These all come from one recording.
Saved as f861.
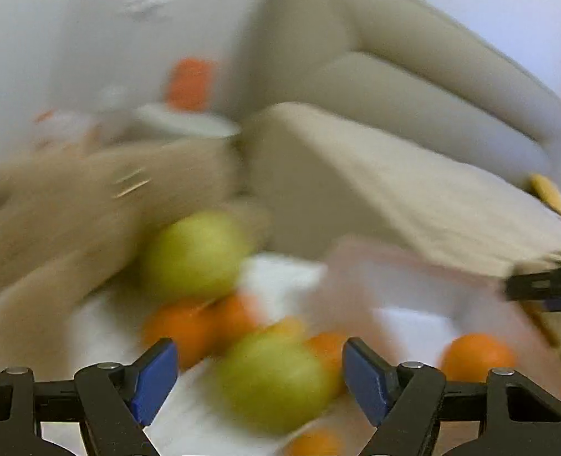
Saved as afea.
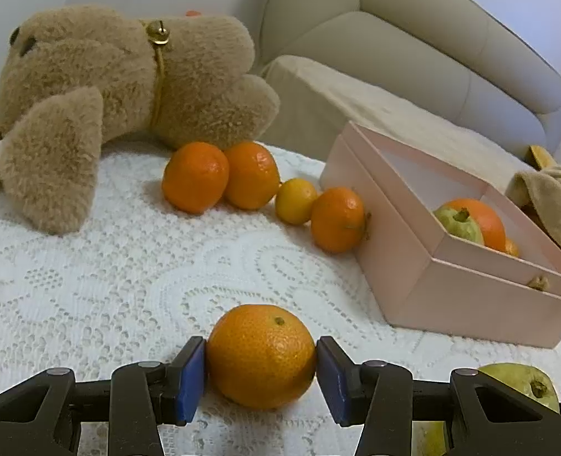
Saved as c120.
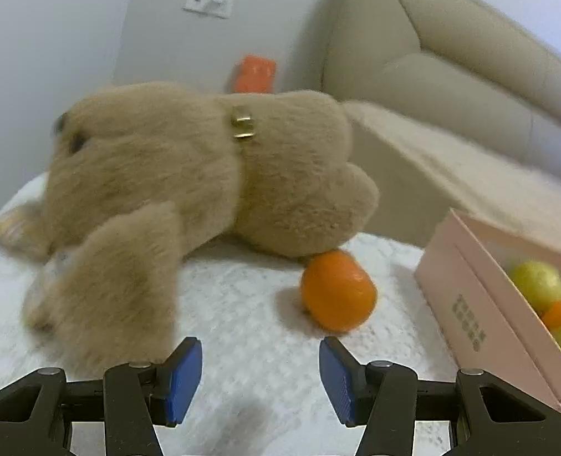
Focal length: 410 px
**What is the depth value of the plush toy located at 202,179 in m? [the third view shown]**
0.20m

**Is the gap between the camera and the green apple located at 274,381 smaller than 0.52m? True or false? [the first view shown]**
true

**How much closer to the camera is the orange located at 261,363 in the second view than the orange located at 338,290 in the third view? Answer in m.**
0.10m

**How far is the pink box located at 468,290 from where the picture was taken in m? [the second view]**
0.24m

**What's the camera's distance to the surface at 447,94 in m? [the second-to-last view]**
1.61m

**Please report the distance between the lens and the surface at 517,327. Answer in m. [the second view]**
0.27m

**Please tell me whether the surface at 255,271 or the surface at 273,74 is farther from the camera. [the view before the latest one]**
the surface at 273,74

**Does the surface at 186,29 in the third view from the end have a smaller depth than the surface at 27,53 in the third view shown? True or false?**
false

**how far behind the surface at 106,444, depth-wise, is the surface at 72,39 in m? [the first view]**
1.20m

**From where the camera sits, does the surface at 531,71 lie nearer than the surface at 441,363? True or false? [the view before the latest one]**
false

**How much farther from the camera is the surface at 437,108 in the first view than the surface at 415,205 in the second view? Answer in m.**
1.32m

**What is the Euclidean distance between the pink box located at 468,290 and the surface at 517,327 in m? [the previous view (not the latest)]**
0.08m

